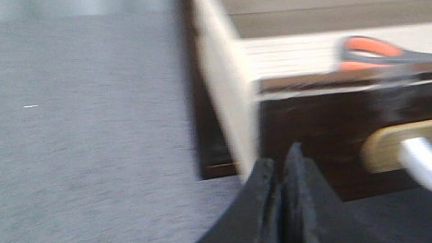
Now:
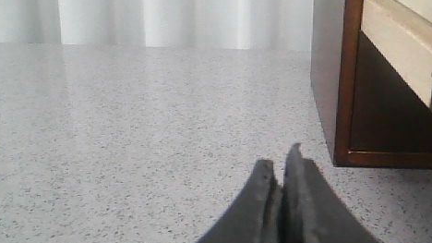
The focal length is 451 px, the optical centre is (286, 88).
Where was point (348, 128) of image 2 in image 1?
[206, 145]
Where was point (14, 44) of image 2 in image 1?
out of view
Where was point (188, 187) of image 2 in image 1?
[54, 235]
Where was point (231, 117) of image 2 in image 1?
[91, 126]
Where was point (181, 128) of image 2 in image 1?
[37, 153]
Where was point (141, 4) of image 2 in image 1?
out of view
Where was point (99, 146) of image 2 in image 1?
out of view
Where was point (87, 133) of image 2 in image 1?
out of view
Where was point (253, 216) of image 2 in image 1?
on the gripper
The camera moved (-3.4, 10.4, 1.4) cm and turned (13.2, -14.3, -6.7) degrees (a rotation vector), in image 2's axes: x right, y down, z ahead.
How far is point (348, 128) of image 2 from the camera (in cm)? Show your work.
Same point in image 1: (206, 145)
Lens distortion: small
Without the rotation = (206, 145) rotated by (-13.2, 14.3, 6.7) degrees = (306, 251)
Parallax in y = 251 - 128 = 123 px
Pixels from centre = 251 - 88 = 163 px
Depth = (focal length * move down - pixels from centre * move ahead) / parallax = (451 * 10.4 - 163 * 1.4) / 123 = (4690.4 - 228.2) / 123 = 4462.2 / 123 = 36.3 cm
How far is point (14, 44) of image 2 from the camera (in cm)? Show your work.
Same point in image 1: out of view, so can't triangulate
Depth ~ 78.5 cm
